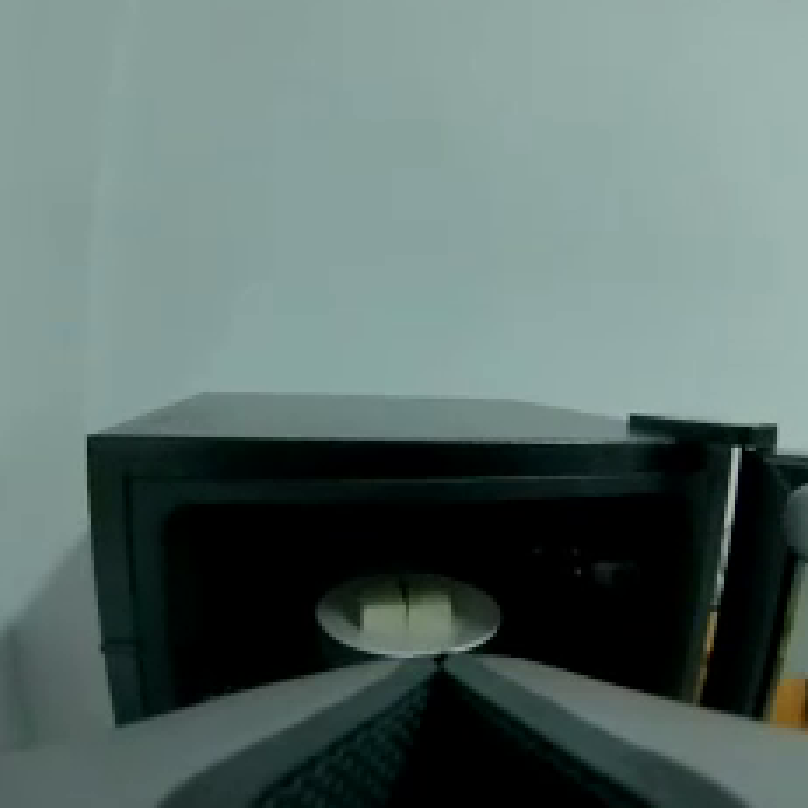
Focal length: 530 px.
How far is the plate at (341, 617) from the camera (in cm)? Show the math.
Real size ≈ 14.2 cm
Opposite edges: (316, 617), (498, 617)
Size in pixels = 498 - 316 = 182 px
Distance = focal length × real size / size in pixels = 530 × 14.2 / 182 = 41.4 cm
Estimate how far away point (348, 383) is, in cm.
73.6
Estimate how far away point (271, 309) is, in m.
0.700
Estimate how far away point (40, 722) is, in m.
0.613
